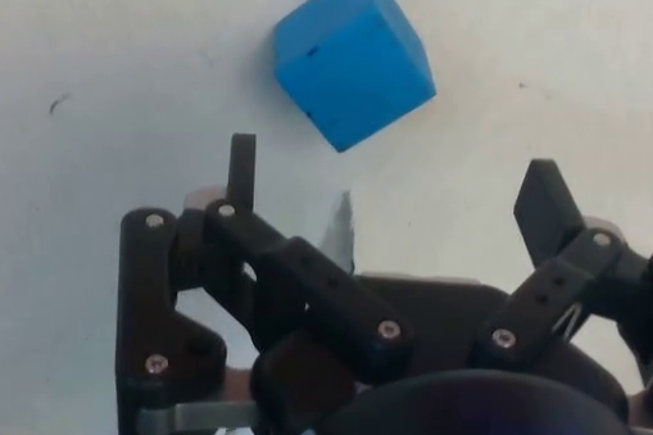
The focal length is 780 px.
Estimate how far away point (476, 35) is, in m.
0.359
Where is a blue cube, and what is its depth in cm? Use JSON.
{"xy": [354, 53], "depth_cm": 31.2}
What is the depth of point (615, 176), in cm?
40.8
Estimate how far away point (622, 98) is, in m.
0.378
